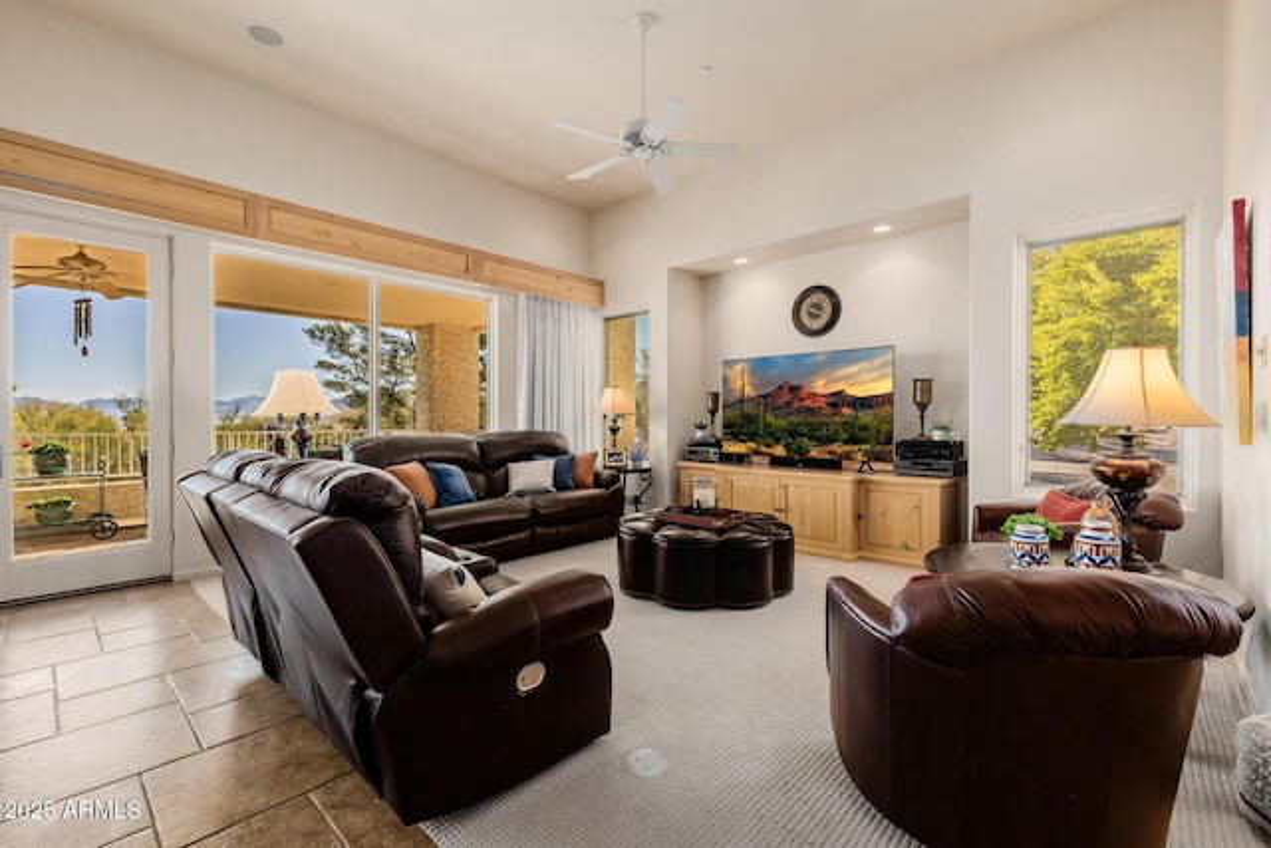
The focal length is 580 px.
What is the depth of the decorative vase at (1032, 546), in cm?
214.6
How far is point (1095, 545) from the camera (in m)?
2.021
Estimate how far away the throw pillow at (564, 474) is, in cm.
539.8
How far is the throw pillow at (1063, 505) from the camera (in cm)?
312.9
